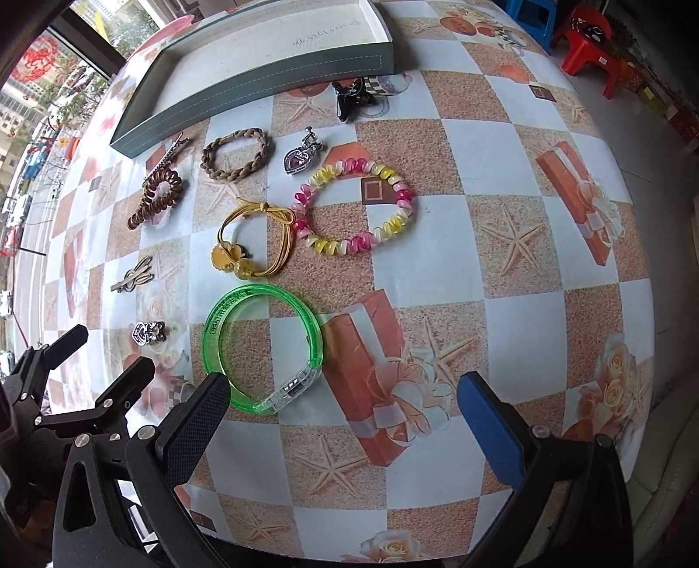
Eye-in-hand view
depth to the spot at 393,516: 13.2 cm.
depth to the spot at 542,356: 13.0 cm.
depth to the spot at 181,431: 6.7 cm.
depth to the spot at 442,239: 14.7 cm.
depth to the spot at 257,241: 16.4 cm.
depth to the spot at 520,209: 14.1 cm.
